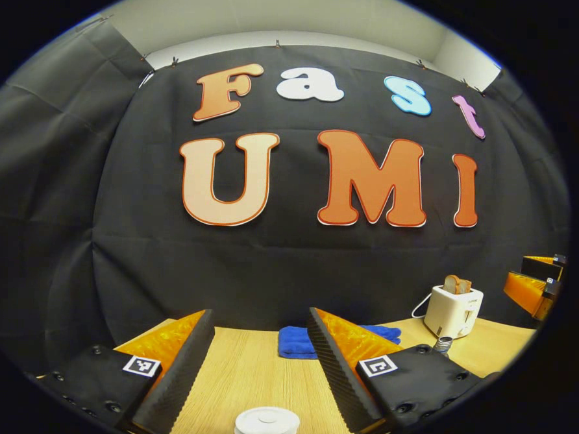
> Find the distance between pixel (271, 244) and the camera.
~23.7 inches
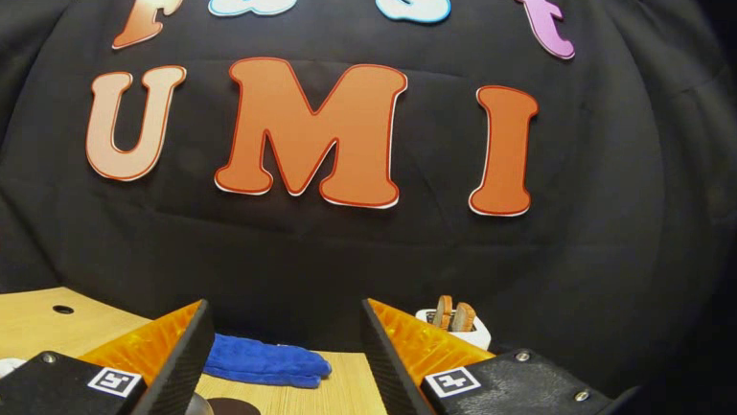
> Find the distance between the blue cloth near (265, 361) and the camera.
~19.3 inches
